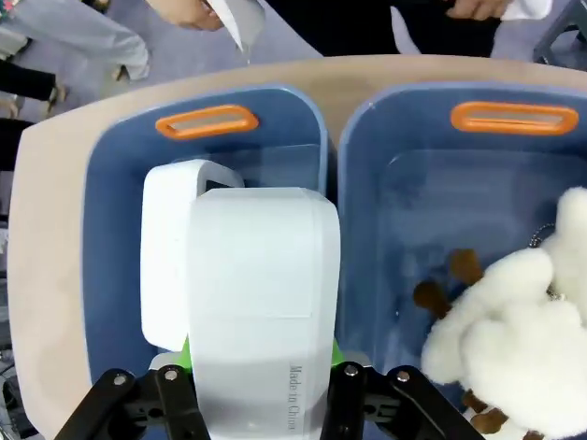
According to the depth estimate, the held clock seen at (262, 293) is 91 millimetres from the camera.
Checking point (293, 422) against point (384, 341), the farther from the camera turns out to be point (384, 341).
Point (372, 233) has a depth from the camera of 218 millimetres.
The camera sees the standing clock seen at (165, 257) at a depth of 210 millimetres.
